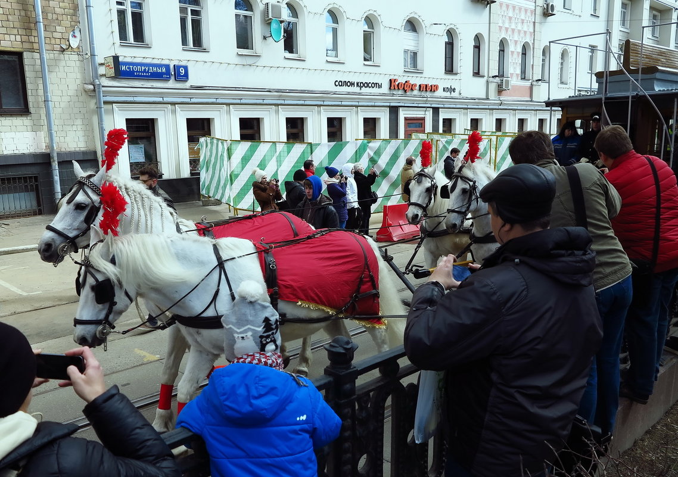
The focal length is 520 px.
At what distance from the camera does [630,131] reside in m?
8.39

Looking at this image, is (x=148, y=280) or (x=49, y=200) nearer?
(x=148, y=280)

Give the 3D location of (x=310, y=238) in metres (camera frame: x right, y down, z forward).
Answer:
(-0.23, 0.00, 4.20)

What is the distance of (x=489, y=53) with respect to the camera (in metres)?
25.8

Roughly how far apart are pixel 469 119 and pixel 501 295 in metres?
25.8

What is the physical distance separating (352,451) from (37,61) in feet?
50.4

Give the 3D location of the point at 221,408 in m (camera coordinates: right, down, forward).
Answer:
(-0.43, 0.62, 1.89)

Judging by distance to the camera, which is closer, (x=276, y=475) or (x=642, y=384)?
(x=276, y=475)

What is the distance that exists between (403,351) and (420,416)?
1.30 ft

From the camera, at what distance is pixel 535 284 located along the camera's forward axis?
1.86 metres

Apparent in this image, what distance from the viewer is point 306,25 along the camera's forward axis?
19188 millimetres

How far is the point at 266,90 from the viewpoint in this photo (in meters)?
18.5

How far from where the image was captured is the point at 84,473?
1.34 m

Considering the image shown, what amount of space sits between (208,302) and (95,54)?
13.7 m

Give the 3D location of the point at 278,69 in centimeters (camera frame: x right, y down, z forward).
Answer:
(-219, -609, 1881)

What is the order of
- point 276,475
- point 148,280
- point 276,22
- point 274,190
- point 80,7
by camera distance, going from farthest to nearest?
1. point 276,22
2. point 80,7
3. point 274,190
4. point 148,280
5. point 276,475

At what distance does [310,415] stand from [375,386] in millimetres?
651

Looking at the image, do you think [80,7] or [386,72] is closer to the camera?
[80,7]

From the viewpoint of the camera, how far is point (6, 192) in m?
14.1

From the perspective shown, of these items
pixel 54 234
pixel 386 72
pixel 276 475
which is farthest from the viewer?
pixel 386 72

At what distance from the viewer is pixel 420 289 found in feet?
6.86

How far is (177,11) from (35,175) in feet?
21.6

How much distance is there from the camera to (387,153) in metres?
15.4
